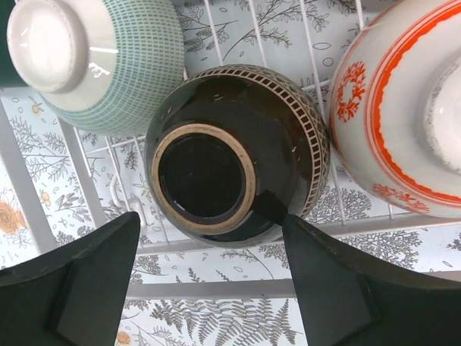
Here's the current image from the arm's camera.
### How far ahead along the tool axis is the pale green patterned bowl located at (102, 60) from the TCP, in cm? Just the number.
7.0

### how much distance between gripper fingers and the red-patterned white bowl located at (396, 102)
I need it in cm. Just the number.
9.5

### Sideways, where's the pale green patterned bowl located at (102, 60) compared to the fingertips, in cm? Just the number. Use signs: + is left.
+5.8

